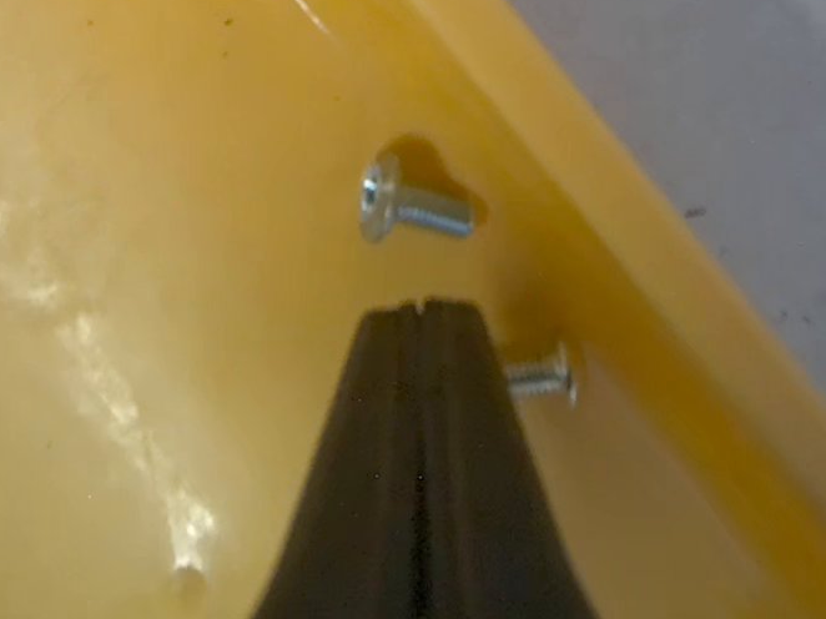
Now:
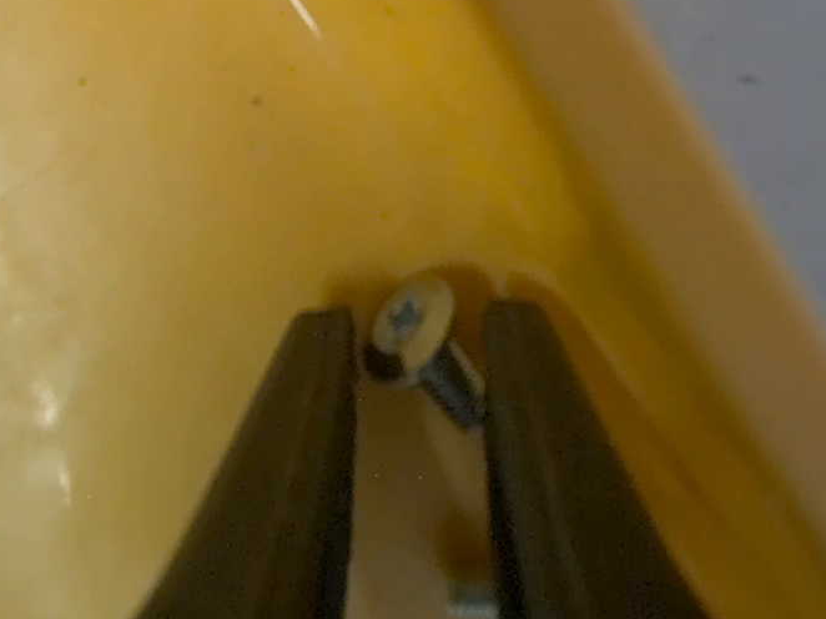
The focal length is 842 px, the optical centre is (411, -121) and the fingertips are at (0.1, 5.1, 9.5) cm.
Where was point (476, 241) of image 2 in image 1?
[414, 114]
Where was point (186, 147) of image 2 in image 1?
[187, 61]
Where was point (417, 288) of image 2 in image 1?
[380, 160]
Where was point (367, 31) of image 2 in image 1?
out of view
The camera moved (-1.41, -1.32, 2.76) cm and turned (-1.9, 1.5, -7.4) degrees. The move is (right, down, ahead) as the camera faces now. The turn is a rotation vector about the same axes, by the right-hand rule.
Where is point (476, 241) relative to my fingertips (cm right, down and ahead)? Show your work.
In image 1: (414, 114)
Lens distortion: small
With the camera's turn undone = (414, 114) rotated by (1.9, -1.5, 7.4) degrees = (364, 81)
Disparity in y = 81 - 241 = -160 px
Pixels from centre = 81 - (-121) = 202 px
Depth = (focal length · move down - pixels from centre · move ahead) / disparity = (842 · (-1.32) - 202 · 2.76) / (-160) = (-1111.44 - 557.52) / (-160) = -1668.96 / (-160) = 10.4 cm
Right of the camera ≈ 0.8 cm
Down from the camera ≈ 4.2 cm
From the fingertips = (right, down, depth) - fingertips = (0.8, 4.2, 10.4) - (0.1, 5.1, 9.5) = (0.7, -0.9, 0.9) cm
Is that point where the fingertips would close? maybe
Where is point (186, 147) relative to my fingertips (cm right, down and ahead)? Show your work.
In image 1: (187, 61)
Lens distortion: small
With the camera's turn undone = (187, 61) rotated by (1.9, -1.5, 7.4) degrees = (145, 2)
Disparity in y = 2 - 147 = -145 px
Pixels from centre = 2 - (-121) = 123 px
Depth = (focal length · move down - pixels from centre · move ahead) / disparity = (842 · (-1.32) - 123 · 2.76) / (-145) = (-1111.44 - 339.48) / (-145) = -1450.92 / (-145) = 10.0 cm
Right of the camera ≈ -2.7 cm
Down from the camera ≈ 3.0 cm
From the fingertips = (right, down, depth) - fingertips = (-2.7, 3.0, 10.0) - (0.1, 5.1, 9.5) = (-2.8, -2.1, 0.5) cm
Is that point where the fingertips would close? maybe
